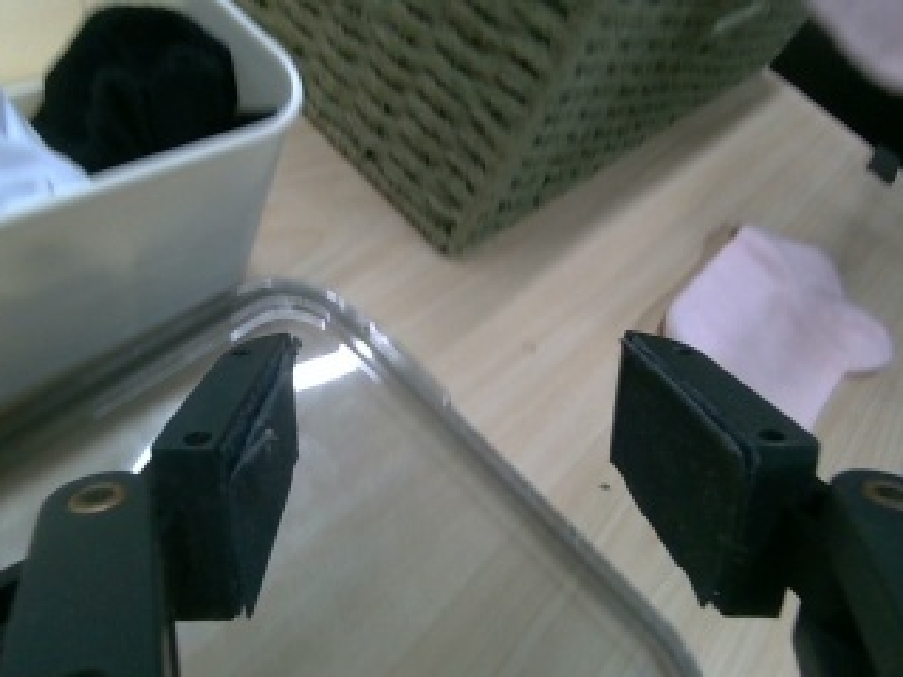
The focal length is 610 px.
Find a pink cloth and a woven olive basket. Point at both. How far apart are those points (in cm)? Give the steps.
Pink cloth: pixel (766, 314), depth ≈ 29.2 cm
Woven olive basket: pixel (483, 97), depth ≈ 20.4 cm
Gap in the image plane ≈ 16.4 cm
Depth gap = 29.2 - 20.4 = 8.8 cm
Total distance = √(gap in the image plane² + depth gap²) = √(16.4² + 8.8²) = 18.6 cm
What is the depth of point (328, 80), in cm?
25.2
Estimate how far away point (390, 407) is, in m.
0.207
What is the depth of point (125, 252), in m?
0.149
